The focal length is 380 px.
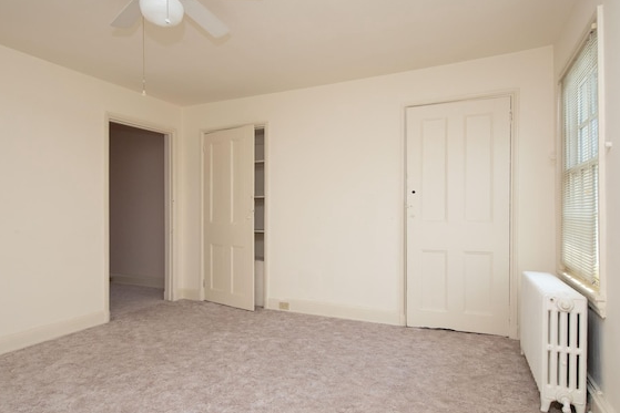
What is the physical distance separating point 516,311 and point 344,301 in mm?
1529

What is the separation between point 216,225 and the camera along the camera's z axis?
4475 mm

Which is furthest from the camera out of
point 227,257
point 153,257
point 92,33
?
point 153,257

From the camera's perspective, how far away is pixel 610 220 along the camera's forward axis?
1885mm

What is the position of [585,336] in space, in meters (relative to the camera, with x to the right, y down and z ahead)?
(1.42, 0.67, 1.98)

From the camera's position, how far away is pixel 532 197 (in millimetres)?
3179

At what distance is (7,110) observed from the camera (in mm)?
2971

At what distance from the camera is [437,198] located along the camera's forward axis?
3508 mm

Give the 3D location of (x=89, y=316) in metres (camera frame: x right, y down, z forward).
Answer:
(-2.13, 1.06, 3.55)

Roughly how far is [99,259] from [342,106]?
2905mm

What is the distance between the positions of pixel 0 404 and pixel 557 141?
415cm

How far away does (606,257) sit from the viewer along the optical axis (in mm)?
1925

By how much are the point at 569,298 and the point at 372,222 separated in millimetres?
1938

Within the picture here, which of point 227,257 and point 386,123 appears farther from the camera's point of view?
point 227,257

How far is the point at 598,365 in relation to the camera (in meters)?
2.06

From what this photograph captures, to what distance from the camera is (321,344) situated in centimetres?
307

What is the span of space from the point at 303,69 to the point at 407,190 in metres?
1.50

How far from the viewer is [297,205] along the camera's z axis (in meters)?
4.11

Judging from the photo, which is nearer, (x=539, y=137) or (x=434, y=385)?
(x=434, y=385)

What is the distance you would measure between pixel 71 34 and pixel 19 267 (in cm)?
190

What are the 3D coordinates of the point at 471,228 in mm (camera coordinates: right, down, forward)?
(1424, 198, 3371)

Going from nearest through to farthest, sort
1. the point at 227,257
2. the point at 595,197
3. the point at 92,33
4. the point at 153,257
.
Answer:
1. the point at 595,197
2. the point at 92,33
3. the point at 227,257
4. the point at 153,257

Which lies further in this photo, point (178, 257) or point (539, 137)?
point (178, 257)
